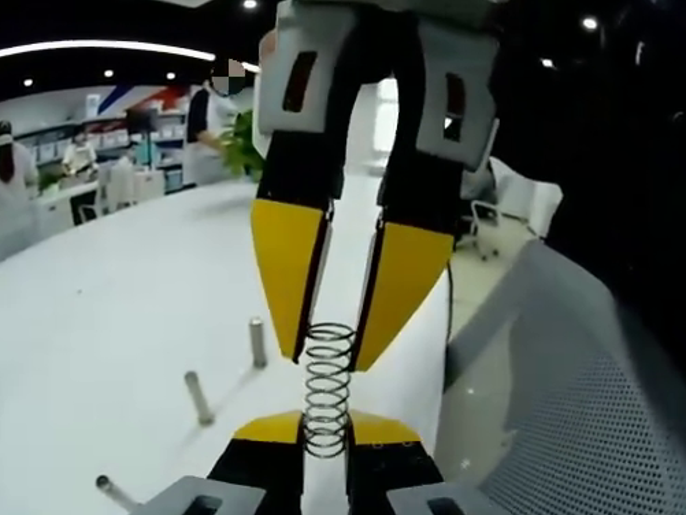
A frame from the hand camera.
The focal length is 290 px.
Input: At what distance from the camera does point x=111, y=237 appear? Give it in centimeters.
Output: 64.7 centimeters
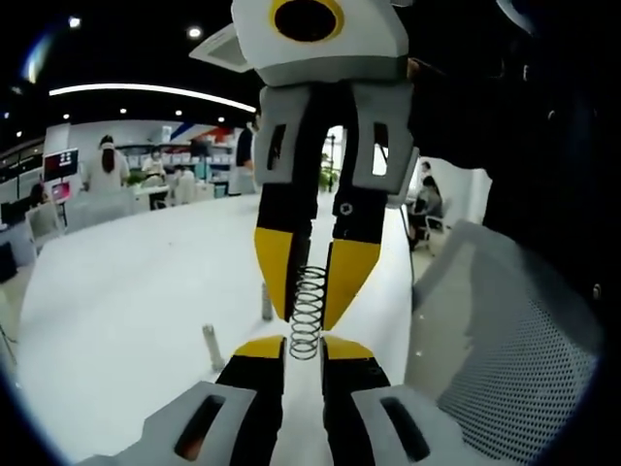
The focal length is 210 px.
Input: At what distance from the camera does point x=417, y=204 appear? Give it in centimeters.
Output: 311.7 centimeters
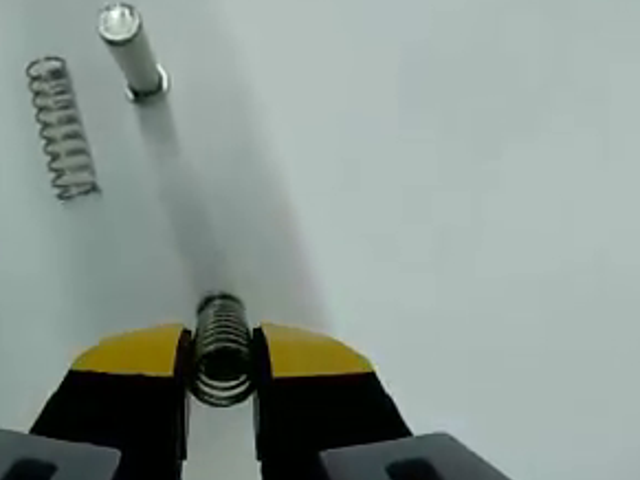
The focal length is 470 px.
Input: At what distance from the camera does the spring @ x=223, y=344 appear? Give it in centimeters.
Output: 12.3 centimeters
